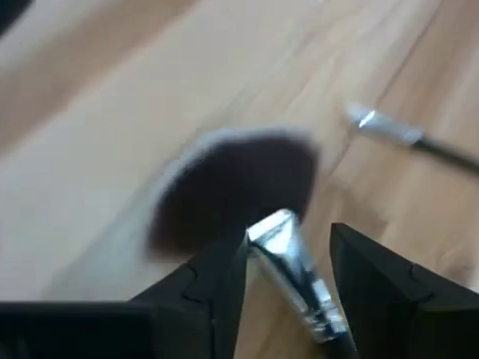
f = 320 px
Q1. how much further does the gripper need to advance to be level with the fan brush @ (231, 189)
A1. 28 mm

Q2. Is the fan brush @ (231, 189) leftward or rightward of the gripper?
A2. Left

